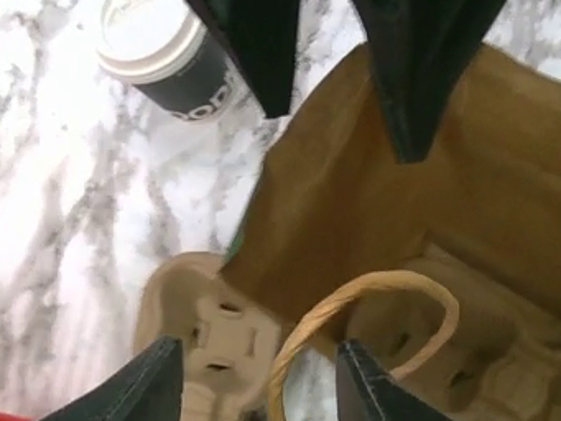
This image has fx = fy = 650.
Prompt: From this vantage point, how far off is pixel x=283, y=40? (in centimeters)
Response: Roughly 25.7 centimeters.

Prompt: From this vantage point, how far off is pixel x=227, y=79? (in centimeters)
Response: Roughly 53.2 centimeters.

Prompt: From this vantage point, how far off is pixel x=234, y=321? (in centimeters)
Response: Roughly 47.0 centimeters.

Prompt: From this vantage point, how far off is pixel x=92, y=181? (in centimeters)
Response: Roughly 56.8 centimeters.

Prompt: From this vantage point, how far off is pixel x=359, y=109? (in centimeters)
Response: Roughly 24.1 centimeters.

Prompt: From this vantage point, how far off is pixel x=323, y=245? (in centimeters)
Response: Roughly 28.7 centimeters.

